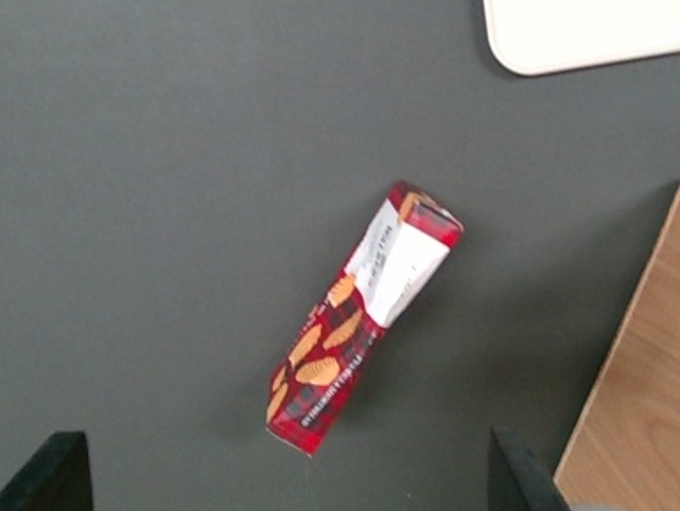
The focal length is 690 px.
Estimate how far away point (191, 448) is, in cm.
62.6
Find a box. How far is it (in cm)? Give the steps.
Location: (362, 342)
Opposite edges: (278, 439), (434, 200)
Apparent span = sqrt((434 - 278)**2 + (439 - 200)**2) = 285 px
Actual span ~ 21.4 cm
Depth = focal length * actual span / apparent span = 690 * 21.4 / 285 = 51.8 cm
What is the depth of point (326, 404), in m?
0.503
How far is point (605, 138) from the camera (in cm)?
58.2
